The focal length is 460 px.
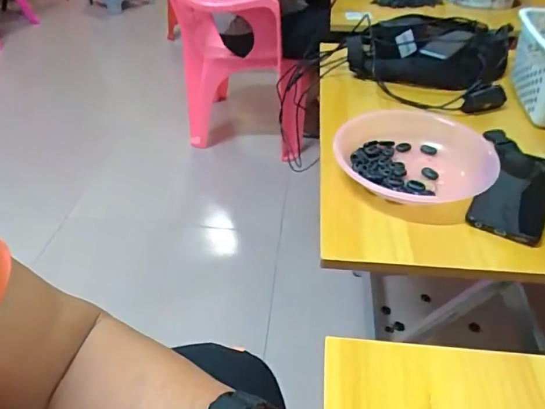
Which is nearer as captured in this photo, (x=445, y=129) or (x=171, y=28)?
(x=445, y=129)

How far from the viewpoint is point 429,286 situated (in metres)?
1.059

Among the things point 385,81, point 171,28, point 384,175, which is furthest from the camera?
point 171,28

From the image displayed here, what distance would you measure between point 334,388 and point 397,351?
2.62 inches

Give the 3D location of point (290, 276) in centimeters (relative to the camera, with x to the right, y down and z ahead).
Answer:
(5.2, 21.2, 133.6)

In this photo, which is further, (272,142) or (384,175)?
(272,142)

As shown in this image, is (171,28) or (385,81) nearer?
(385,81)

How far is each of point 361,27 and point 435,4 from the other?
1.476ft

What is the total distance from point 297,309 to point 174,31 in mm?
1475

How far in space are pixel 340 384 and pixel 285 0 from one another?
47.23 inches

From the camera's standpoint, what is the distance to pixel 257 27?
1.197m

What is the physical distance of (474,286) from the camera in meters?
0.734

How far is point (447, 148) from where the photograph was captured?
60.3 cm

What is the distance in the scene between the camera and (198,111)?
1.512m

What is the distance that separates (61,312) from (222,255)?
1208 millimetres

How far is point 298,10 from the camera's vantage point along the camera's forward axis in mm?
1322

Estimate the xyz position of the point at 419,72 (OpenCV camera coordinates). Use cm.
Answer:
(24.9, -22.3, 77.2)

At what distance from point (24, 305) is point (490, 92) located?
0.682m

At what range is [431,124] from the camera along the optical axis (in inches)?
24.39

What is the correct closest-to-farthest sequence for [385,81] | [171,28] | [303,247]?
[385,81], [303,247], [171,28]

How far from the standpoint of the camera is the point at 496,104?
71.2 cm

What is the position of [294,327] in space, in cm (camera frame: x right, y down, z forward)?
(6.5, 36.6, 135.2)

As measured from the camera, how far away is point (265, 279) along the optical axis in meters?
1.428
